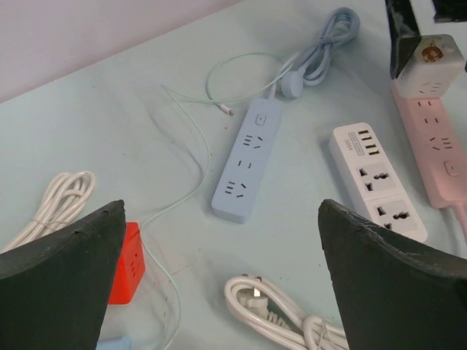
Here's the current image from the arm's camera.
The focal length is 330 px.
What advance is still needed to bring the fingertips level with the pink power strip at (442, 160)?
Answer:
Close to 16.7 cm.
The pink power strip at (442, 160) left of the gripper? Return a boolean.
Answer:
false
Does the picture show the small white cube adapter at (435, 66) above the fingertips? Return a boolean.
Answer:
True.
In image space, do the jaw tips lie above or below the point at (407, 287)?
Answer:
In the shot, the jaw tips are above the point at (407, 287).
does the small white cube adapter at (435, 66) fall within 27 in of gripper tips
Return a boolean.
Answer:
true
